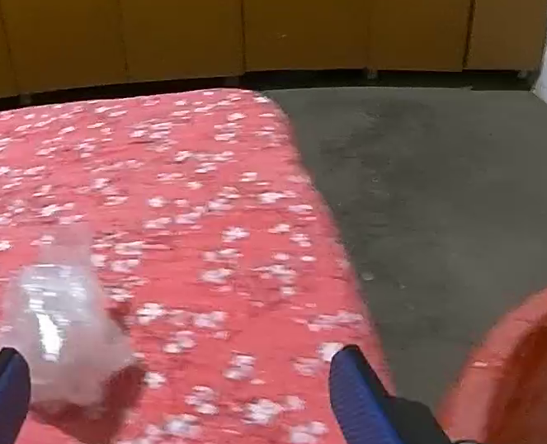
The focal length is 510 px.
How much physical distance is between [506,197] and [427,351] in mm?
572

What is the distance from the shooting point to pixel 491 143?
4.707 feet

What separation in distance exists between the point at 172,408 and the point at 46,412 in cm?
5.1

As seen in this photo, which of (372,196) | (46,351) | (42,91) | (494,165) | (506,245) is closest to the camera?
(46,351)

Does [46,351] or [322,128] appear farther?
[322,128]

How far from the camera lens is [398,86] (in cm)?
172.4

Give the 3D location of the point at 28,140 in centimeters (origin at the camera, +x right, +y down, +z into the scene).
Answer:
(-18.6, -6.4, 35.4)

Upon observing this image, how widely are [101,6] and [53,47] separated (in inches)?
8.21

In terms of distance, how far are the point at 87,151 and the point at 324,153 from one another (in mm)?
1049

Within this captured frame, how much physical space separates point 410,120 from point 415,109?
90mm

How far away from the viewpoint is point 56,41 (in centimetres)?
140.8

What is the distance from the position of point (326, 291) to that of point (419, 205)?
3.275 ft

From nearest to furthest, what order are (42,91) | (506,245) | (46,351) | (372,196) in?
(46,351) → (506,245) → (372,196) → (42,91)

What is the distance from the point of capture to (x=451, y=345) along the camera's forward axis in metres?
0.861

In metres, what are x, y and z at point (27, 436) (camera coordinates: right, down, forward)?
(-0.092, 0.083, 0.166)

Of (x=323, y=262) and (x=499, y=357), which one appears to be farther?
(x=323, y=262)

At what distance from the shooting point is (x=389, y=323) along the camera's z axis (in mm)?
896

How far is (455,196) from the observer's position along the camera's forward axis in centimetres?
121.4

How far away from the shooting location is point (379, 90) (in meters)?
1.684

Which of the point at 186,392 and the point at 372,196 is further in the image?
the point at 372,196

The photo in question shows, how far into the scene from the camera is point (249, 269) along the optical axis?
9.79 inches

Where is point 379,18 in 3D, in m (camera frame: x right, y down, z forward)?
(0.363, -0.654, 1.540)

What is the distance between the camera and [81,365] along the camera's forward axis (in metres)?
0.163
